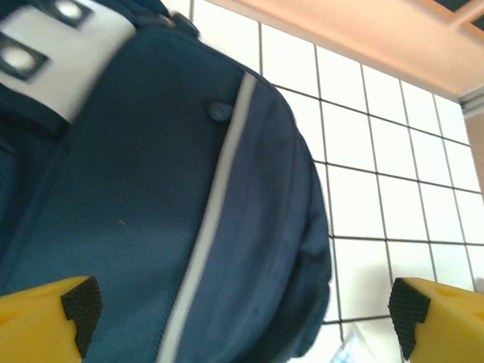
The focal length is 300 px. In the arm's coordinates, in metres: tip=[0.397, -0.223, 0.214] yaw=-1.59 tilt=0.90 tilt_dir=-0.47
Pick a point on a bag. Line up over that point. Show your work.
Bag: at (160, 178)
Where the gripper would land: (159, 286)
Error right in the image ~ -0.006 m
Error up in the image ~ 0.069 m
Image right, in the arm's axes = (cos(yaw), sin(yaw)) = (cos(-1.59), sin(-1.59)) = (-0.019, -1.000)
Image up, in the arm's axes = (-sin(yaw), cos(yaw)) = (1.000, -0.019)
Move = error right * image right + error up * image up = -0.006 * (-0.019, -1.000) + 0.069 * (1.000, -0.019) = (0.069, 0.005) m
New position = tip + move = (0.397, -0.223) + (0.069, 0.005) = (0.466, -0.218) m
Distance to move = sqrt(0.069**2 + 0.005**2) = 0.069 m
Already lined up (within 0.02 m)? 0.069 >= 0.02, so no
